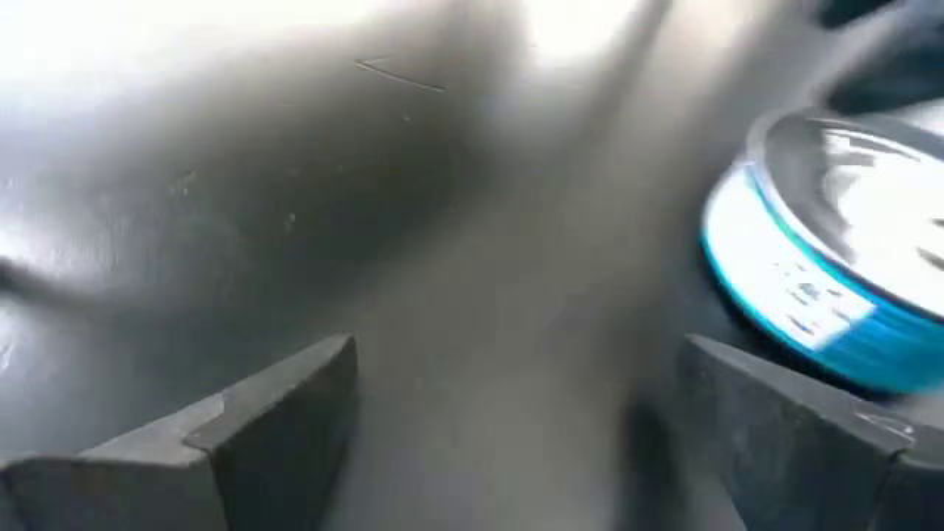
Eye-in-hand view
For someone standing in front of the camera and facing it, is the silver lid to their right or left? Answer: left
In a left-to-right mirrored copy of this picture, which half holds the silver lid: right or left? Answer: left
